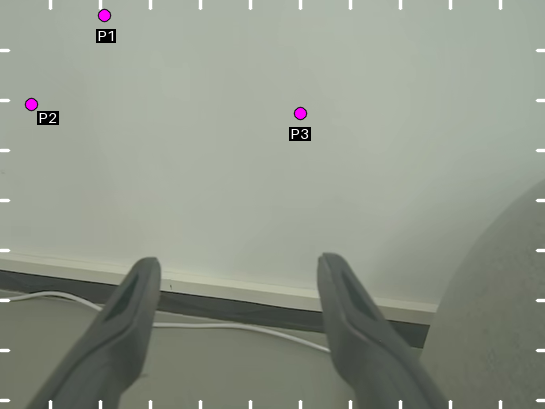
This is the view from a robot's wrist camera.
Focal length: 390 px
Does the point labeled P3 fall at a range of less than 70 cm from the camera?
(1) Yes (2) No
1
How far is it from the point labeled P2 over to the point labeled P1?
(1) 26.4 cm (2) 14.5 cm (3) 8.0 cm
2
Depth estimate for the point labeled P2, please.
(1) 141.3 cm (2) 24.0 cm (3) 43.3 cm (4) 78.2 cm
3
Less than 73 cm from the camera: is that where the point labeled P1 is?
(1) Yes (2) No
1
